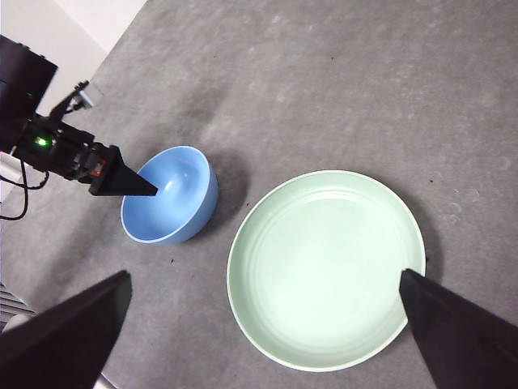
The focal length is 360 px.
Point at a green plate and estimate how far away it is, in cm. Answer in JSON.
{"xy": [320, 251], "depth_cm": 37.9}
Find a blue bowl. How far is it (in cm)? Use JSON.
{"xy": [171, 216], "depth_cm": 49.2}
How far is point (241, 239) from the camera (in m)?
0.41
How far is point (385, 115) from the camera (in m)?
0.43
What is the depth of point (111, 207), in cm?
57.1
